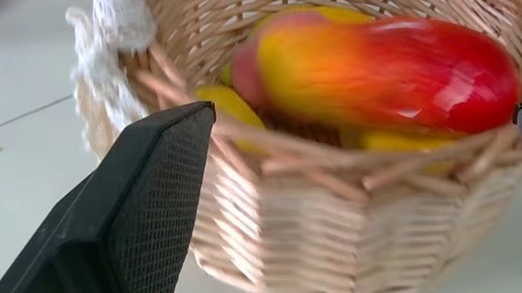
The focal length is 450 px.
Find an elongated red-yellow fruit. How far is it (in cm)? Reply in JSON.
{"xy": [394, 72], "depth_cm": 17.7}
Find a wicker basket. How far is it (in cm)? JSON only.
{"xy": [309, 223], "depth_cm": 14.3}
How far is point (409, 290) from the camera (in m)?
0.196
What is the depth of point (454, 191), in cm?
13.9
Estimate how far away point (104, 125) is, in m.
0.159
